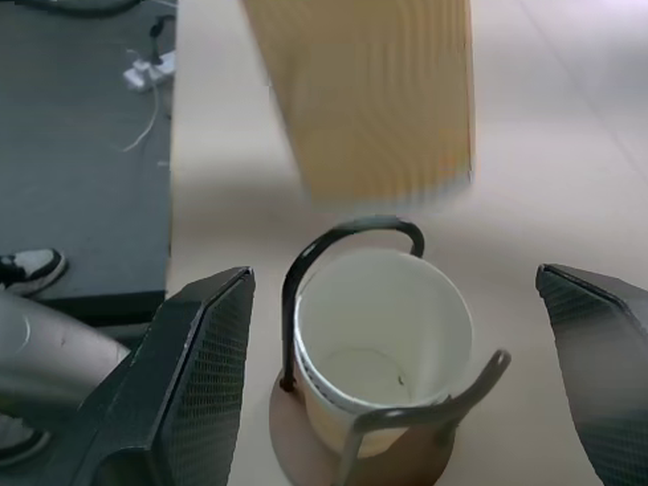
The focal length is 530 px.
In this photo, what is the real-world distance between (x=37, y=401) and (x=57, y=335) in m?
0.056

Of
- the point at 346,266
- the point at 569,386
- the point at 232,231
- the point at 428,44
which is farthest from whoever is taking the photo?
the point at 232,231

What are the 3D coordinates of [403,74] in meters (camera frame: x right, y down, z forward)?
(0.021, -0.045, 0.138)

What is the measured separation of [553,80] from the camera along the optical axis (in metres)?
0.510

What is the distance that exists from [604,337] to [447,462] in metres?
0.226

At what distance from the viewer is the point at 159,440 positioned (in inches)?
2.35

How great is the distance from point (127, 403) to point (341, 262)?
0.174 meters

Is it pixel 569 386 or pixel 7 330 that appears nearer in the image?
pixel 569 386

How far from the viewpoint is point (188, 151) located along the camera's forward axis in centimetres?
41.8

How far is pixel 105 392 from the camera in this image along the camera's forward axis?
2.60 inches

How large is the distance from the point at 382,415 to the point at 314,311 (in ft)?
0.213

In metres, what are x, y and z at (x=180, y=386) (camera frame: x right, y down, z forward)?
(-0.018, 0.018, 0.066)

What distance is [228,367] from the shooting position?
8.6cm

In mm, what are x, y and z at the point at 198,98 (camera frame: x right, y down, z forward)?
(-109, -126, 458)

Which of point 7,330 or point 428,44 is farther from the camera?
point 7,330

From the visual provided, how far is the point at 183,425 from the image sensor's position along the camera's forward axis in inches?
2.58

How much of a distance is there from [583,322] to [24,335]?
463 mm

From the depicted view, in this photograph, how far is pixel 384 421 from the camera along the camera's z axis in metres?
0.201

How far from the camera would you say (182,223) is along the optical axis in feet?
1.225

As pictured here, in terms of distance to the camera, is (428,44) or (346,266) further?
(346,266)

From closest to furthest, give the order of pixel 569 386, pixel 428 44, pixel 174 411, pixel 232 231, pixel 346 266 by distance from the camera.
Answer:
pixel 174 411
pixel 569 386
pixel 428 44
pixel 346 266
pixel 232 231

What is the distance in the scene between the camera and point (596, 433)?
0.079 m
